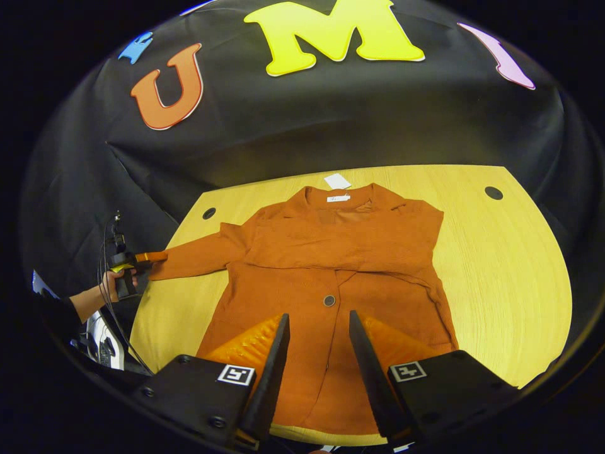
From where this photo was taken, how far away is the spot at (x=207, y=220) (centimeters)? 61.8 cm
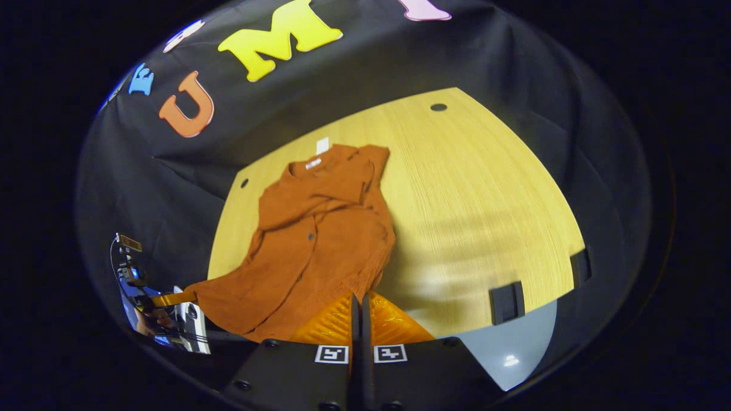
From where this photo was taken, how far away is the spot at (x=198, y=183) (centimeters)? 71.3 cm
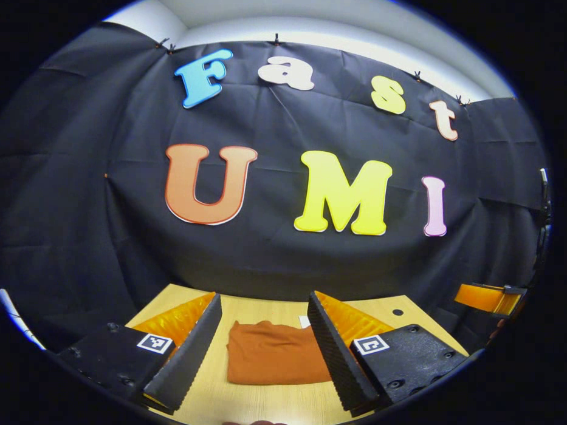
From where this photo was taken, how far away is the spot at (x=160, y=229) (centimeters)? 60.1 cm
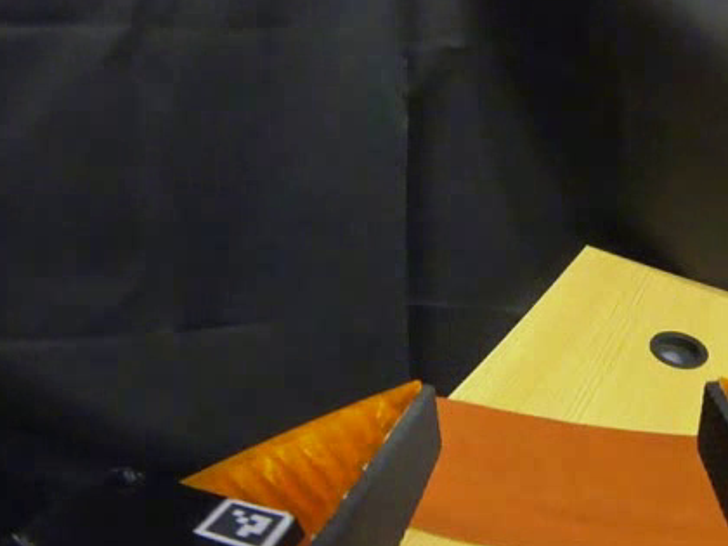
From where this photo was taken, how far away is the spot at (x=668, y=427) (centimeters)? 34.1 cm
